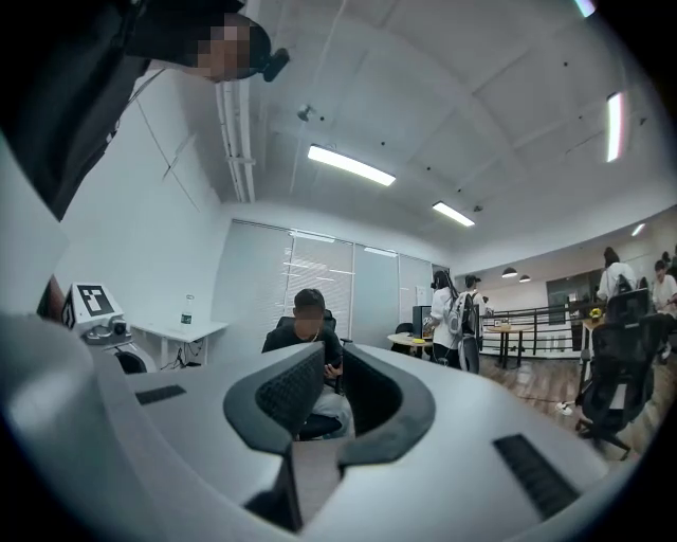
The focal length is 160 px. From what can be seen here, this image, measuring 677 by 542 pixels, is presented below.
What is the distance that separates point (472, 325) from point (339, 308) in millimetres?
1927

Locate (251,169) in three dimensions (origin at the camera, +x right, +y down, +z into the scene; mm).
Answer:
(-1114, -1313, 1824)

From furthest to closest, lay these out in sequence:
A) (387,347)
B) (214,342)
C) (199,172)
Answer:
(387,347), (214,342), (199,172)

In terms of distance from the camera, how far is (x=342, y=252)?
2.945 metres

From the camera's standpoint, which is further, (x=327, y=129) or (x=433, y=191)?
(x=433, y=191)

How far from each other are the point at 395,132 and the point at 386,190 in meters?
1.329

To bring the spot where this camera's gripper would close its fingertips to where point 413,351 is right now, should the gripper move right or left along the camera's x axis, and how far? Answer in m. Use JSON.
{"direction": "right", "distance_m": 1.398}

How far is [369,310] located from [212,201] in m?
3.219

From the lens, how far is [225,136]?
124.4 centimetres

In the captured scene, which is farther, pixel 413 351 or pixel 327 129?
pixel 413 351

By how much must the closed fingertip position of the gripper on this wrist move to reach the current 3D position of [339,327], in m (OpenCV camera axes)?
(0.087, 0.956, 2.491)

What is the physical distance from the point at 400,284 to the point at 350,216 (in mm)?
1752

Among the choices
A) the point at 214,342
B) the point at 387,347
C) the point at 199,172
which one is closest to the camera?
the point at 199,172

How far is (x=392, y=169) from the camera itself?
8.978ft

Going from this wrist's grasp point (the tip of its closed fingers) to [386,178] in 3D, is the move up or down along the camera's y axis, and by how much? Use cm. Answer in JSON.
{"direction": "up", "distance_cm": 128.5}

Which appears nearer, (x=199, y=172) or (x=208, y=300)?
(x=199, y=172)

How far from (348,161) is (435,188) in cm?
240.2

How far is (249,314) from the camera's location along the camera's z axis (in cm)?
219.6

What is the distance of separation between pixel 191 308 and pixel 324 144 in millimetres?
2965

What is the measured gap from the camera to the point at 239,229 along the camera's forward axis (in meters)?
2.423

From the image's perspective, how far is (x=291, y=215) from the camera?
9.096 ft

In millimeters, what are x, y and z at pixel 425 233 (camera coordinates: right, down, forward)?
(2461, -919, 3930)

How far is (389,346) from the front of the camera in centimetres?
281.5

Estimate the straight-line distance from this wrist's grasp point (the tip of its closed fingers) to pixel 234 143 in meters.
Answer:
2.255

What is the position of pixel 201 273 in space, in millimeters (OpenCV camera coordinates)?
(-1988, 91, 2007)

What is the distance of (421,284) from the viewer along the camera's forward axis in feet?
11.322

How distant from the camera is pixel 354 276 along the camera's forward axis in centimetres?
291.2
